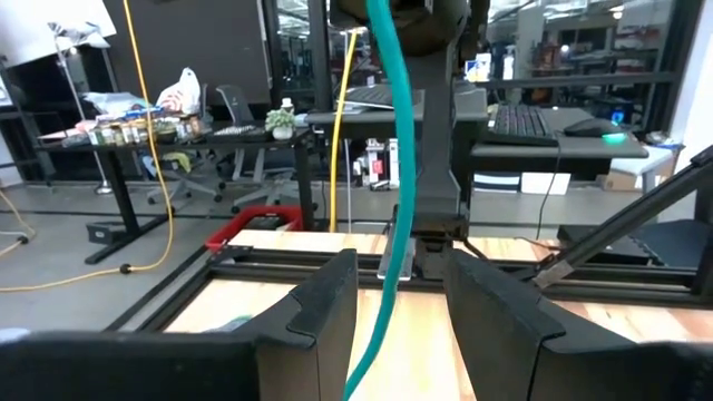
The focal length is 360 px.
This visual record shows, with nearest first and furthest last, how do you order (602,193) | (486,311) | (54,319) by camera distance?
1. (486,311)
2. (54,319)
3. (602,193)

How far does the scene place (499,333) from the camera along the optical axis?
2.68 inches

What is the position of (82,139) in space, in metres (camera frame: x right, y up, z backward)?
(-1.599, 0.371, -2.059)

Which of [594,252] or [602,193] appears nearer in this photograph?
[594,252]

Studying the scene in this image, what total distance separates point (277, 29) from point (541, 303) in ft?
12.112

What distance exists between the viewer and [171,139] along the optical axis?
204.0 centimetres

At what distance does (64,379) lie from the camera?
0.036m

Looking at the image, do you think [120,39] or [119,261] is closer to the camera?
[119,261]

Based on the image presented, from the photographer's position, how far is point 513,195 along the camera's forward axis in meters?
3.061

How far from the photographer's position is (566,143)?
852 millimetres

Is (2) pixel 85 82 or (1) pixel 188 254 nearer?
(1) pixel 188 254

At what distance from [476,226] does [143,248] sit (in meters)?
2.416

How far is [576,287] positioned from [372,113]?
61.9 centimetres

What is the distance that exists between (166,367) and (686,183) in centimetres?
57.5

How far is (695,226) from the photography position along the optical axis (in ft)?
3.851

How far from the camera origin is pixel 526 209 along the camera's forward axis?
2.771 meters

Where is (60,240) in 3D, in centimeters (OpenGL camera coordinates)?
(-235.0, -28.3, -280.0)

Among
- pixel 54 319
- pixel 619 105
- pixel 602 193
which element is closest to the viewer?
pixel 54 319

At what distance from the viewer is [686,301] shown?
483 mm

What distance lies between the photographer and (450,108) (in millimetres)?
479

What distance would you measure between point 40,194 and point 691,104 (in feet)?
20.113

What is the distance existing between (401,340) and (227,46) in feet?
11.177

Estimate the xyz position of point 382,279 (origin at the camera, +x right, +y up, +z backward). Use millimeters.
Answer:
(35, -114, -550)
